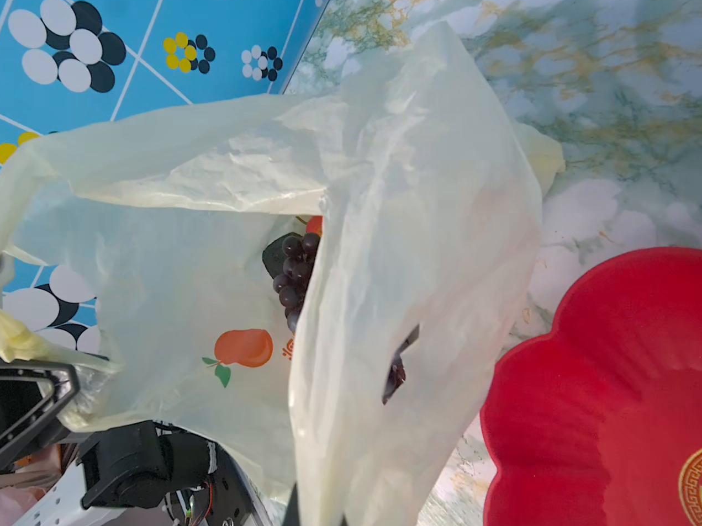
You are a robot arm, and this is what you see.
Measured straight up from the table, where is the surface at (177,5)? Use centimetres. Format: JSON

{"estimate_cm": 14.7}

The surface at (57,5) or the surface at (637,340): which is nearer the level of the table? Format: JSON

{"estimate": "surface at (637,340)"}

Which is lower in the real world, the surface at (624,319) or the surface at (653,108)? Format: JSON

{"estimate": "surface at (653,108)"}

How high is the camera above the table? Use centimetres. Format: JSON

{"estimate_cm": 31.9}

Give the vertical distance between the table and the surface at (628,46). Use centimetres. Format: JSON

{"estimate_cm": 0.0}

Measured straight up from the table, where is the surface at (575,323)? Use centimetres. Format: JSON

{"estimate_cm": 4.4}

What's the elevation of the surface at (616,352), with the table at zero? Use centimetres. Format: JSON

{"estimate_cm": 1.9}

